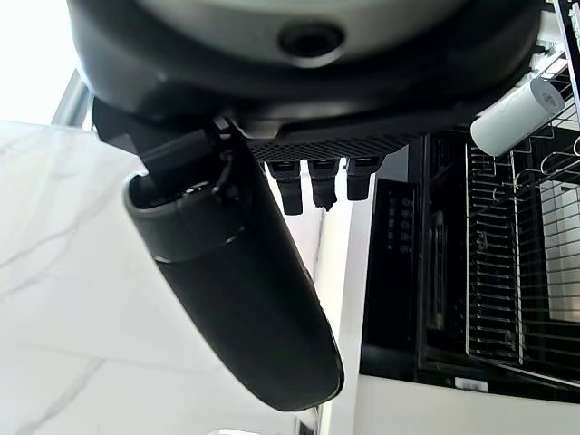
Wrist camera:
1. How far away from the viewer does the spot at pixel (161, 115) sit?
5.2 cm.
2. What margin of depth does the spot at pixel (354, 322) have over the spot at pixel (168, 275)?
39.4 cm.
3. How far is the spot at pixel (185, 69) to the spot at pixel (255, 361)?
6.8 cm.
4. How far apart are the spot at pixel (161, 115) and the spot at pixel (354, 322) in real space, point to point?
46.3 cm.
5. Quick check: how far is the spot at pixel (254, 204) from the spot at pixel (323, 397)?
6.7 cm.
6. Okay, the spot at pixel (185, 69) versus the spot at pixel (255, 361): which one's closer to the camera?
The spot at pixel (185, 69).
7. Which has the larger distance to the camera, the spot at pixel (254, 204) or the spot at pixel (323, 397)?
The spot at pixel (323, 397).
